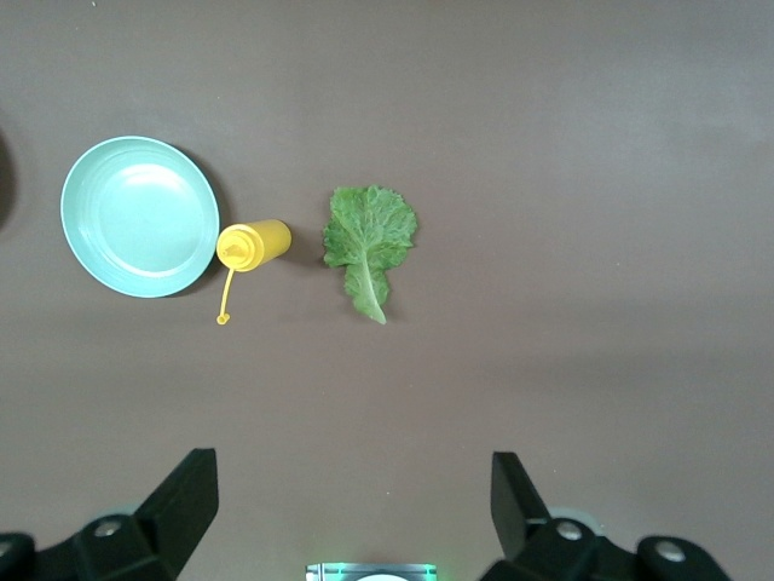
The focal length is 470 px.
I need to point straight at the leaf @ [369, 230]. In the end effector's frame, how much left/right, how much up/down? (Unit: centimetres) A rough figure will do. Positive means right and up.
[-1, 9]
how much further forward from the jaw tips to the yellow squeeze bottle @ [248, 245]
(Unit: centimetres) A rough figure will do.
30
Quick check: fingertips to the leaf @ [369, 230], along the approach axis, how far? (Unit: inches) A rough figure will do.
17
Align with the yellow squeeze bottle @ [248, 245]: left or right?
left
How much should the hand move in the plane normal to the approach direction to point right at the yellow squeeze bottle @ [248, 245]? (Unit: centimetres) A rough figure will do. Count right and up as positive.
[-12, 7]
